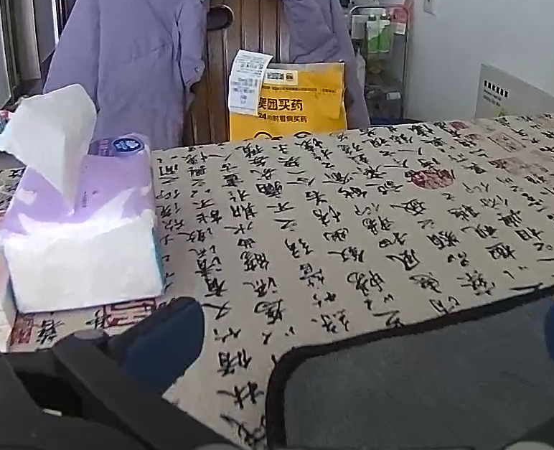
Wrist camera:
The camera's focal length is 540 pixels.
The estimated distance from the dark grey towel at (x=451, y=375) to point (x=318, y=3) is 74.5 centimetres.
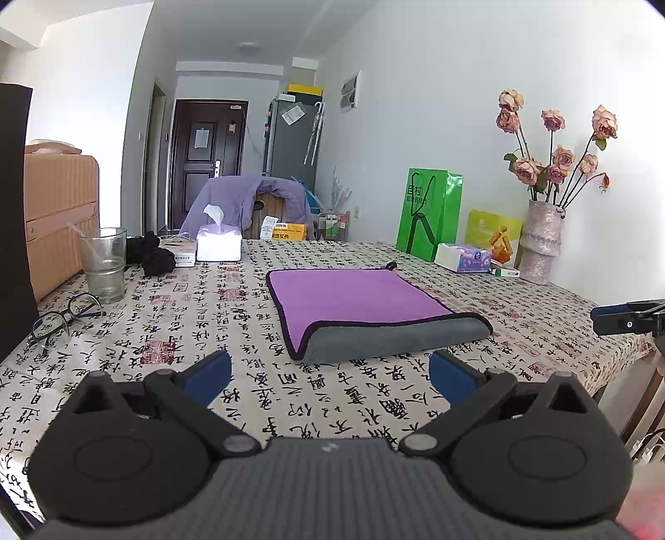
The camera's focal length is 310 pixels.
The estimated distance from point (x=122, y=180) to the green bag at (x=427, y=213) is 270.9 centimetres.
